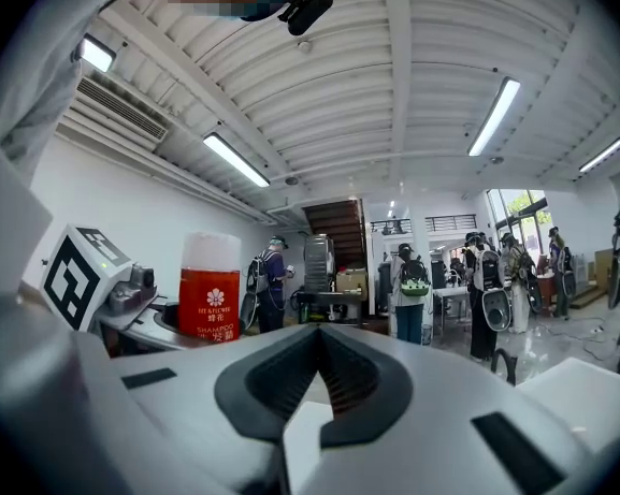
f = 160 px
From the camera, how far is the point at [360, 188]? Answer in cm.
About 285.1 cm.
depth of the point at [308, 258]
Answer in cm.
Looks like 337.6 cm.
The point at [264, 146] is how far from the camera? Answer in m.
About 1.849 m.
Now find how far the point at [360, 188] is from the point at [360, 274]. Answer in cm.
Somewhere around 159.9 cm.
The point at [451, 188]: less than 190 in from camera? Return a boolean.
true
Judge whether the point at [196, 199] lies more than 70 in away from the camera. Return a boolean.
true
